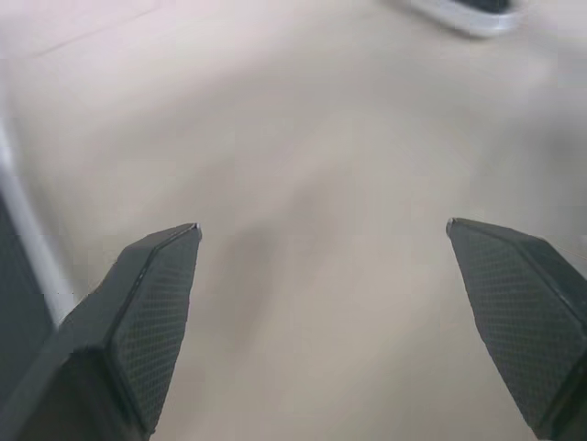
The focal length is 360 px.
Seen from the camera, pixel (511, 338) lies at a depth of 7 centimetres.
Seen from the camera, pixel (144, 324) lies at a depth of 7 centimetres.
Seen from the camera, pixel (514, 378) lies at a depth of 7 centimetres.
Seen from the camera, pixel (17, 62) lies at a depth of 24 centimetres.
